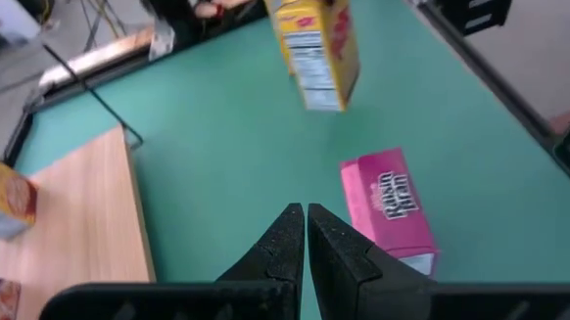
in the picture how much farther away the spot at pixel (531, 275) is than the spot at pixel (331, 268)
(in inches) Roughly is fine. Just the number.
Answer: 7
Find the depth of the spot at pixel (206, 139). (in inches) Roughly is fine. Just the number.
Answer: 17
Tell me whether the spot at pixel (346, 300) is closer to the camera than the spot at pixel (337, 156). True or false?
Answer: true
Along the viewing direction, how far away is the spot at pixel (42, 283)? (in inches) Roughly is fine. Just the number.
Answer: 13
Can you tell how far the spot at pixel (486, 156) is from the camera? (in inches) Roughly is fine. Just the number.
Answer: 12
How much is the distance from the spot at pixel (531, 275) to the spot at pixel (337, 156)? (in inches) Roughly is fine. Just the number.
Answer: 8
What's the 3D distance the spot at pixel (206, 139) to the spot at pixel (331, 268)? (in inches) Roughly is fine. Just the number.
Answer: 15
